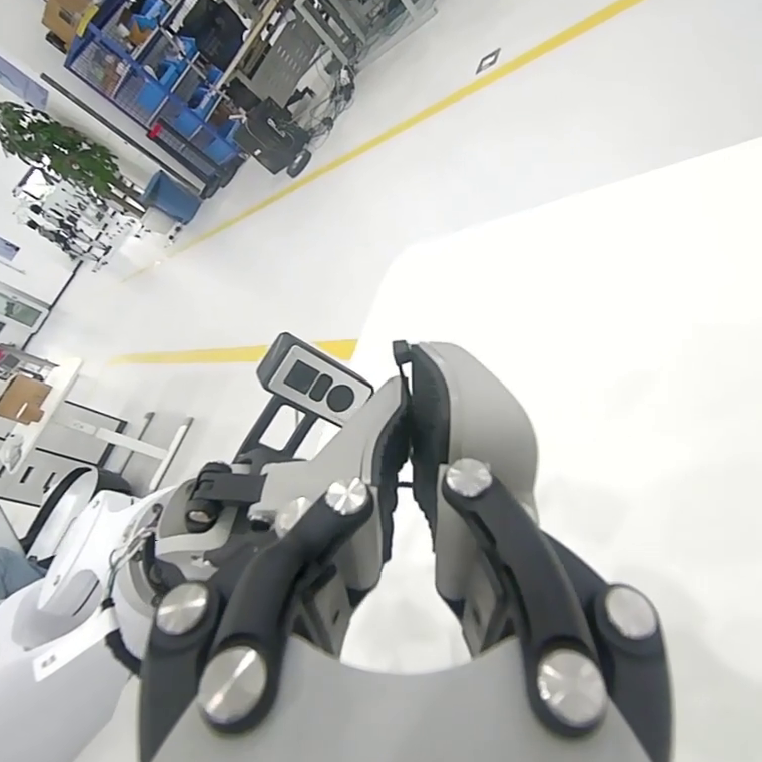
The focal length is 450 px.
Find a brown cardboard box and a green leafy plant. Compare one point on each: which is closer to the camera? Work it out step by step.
Brown cardboard box: at (22, 402), depth ~ 236.9 cm
Green leafy plant: at (26, 133), depth ~ 440.1 cm
Depths: 236.9 < 440.1
Closer: brown cardboard box
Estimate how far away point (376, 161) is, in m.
2.714
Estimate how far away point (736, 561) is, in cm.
25.6
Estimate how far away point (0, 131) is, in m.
4.404
